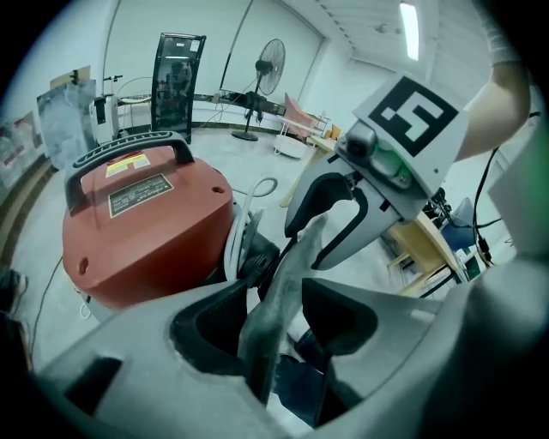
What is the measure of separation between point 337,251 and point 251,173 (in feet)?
3.487

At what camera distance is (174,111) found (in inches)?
32.46

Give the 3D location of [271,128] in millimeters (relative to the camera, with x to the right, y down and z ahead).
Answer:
(-69, -1901, 2480)

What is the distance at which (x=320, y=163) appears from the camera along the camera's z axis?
0.142 meters

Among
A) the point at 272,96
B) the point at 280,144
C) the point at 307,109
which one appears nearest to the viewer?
the point at 280,144

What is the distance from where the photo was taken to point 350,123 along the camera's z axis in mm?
2658

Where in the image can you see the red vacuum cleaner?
[145,223]

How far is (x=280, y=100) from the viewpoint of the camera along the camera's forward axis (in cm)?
228.5

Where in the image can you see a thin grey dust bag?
(274,309)

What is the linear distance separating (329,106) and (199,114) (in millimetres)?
3321

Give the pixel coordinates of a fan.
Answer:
(270, 65)

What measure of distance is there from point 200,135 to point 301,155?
140.5 centimetres

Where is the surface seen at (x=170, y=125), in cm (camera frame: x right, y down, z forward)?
(-101.1, -87.7, 89.2)

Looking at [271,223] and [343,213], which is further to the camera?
[343,213]

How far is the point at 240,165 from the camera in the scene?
1.114 m

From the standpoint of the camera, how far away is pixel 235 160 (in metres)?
1.155

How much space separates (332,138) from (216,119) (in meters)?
2.577

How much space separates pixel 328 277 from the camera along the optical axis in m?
0.618

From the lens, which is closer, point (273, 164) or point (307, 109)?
point (273, 164)

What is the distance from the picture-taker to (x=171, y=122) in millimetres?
874
